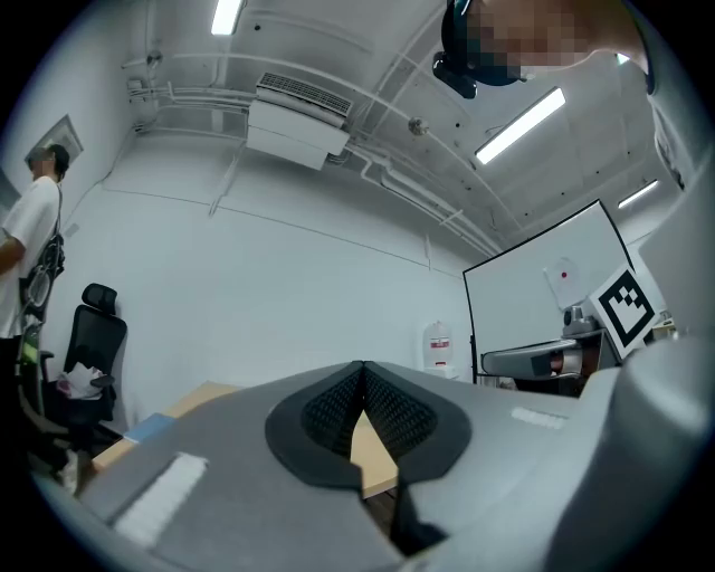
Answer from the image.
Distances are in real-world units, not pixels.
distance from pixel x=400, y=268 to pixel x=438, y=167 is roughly 5.7 ft
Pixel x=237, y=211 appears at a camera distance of 3.8 ft.
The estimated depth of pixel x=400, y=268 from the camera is 6.1 ft.
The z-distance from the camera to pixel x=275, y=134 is 3.6 ft.
